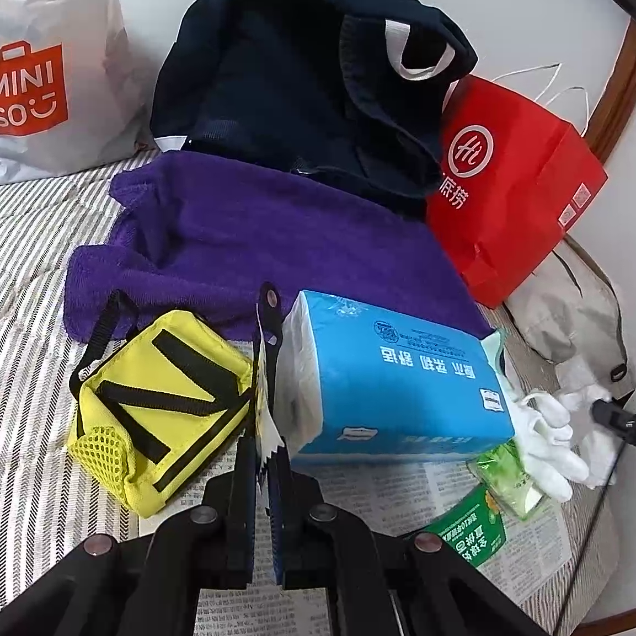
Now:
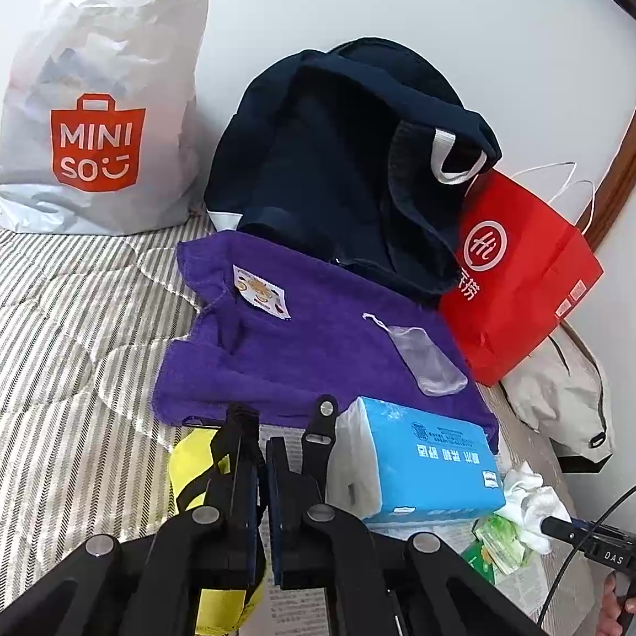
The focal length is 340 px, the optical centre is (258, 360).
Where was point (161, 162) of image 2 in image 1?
[91, 95]
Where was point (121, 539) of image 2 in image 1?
[19, 469]
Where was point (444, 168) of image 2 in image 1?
[405, 63]
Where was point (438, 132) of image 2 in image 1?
[389, 23]
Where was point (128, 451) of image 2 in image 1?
[36, 374]
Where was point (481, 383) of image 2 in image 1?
[481, 303]
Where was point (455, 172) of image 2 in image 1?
[420, 68]
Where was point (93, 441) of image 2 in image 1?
[3, 366]
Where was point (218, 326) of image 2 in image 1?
[138, 231]
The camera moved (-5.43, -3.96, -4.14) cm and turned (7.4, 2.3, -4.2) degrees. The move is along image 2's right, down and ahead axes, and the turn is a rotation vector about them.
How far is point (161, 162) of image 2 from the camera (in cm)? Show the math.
Same point in image 1: (91, 95)
Lens distortion: too large to triangulate
Estimated depth: about 28.2 cm
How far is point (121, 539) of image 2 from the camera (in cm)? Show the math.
Same point in image 1: (19, 469)
Lens distortion: too large to triangulate
Estimated depth: about 16.5 cm
